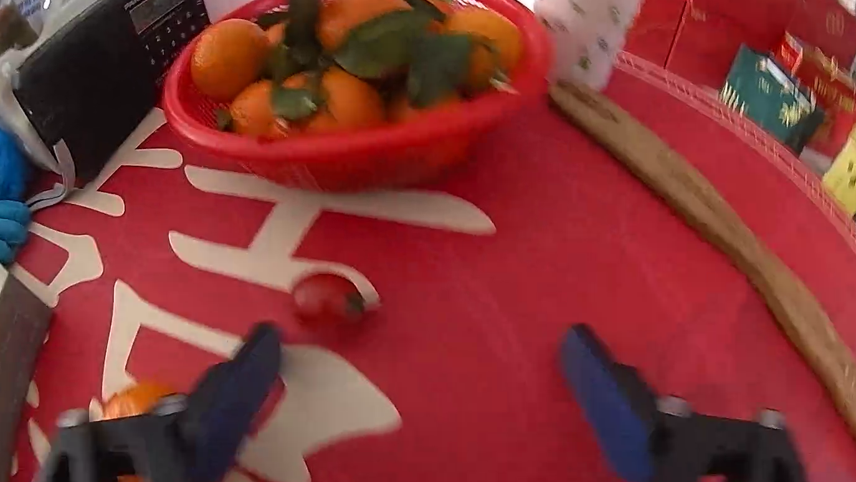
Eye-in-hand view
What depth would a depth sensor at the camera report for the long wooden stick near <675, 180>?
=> 15.0 cm.
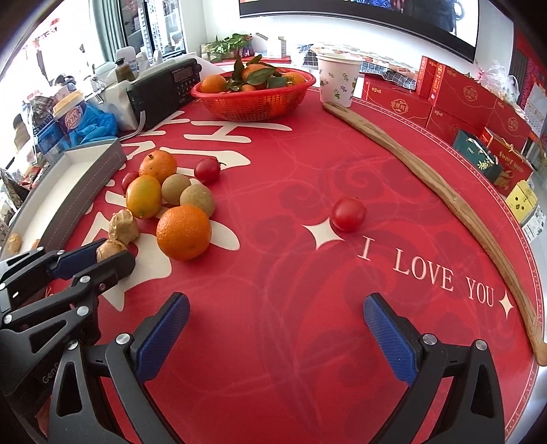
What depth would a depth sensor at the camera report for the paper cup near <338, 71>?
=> 22.1 cm.
